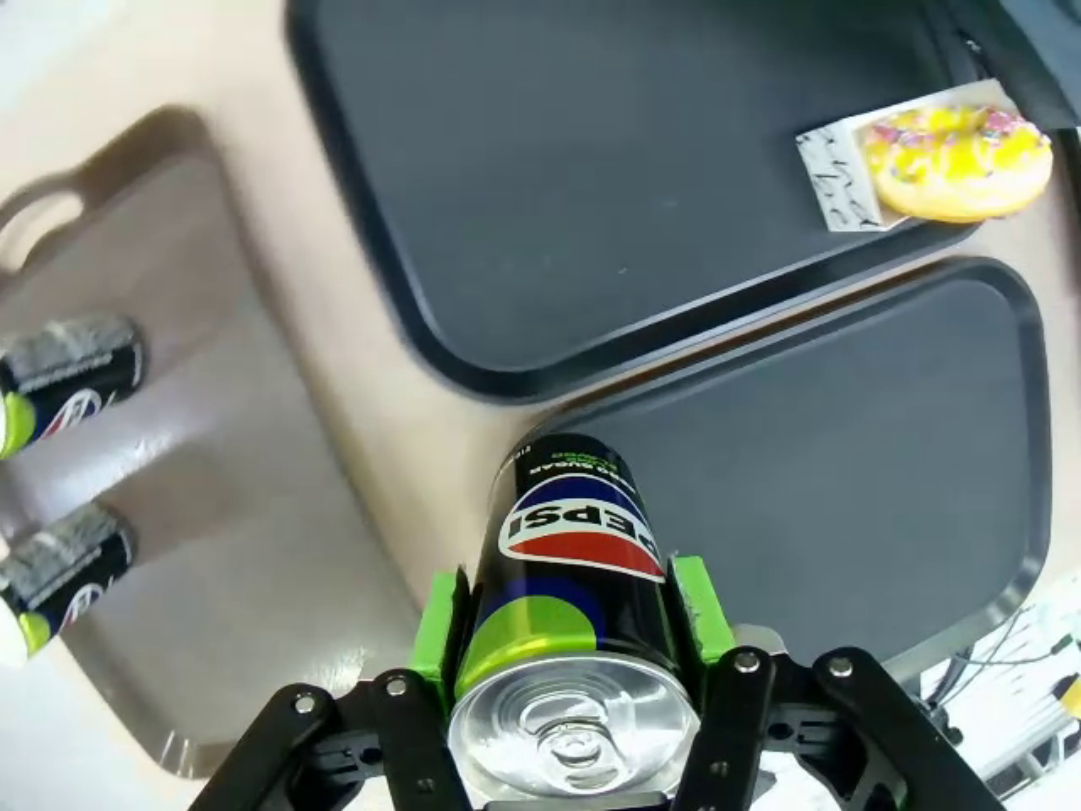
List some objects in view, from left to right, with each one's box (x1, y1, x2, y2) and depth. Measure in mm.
brown tray: [0, 110, 419, 777]; 324 mm
black tray: [289, 0, 975, 400]; 268 mm
black tray: [539, 259, 1051, 679]; 317 mm
white paper food box: [796, 79, 1017, 231]; 235 mm

